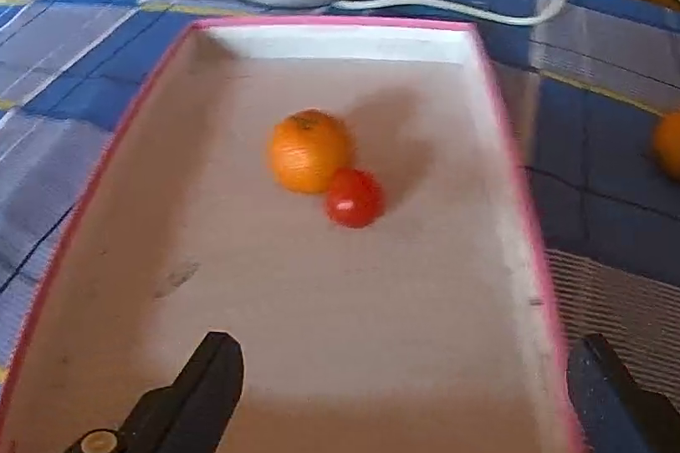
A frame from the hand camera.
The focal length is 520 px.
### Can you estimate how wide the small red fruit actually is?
2.6 cm

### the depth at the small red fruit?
21.5 cm

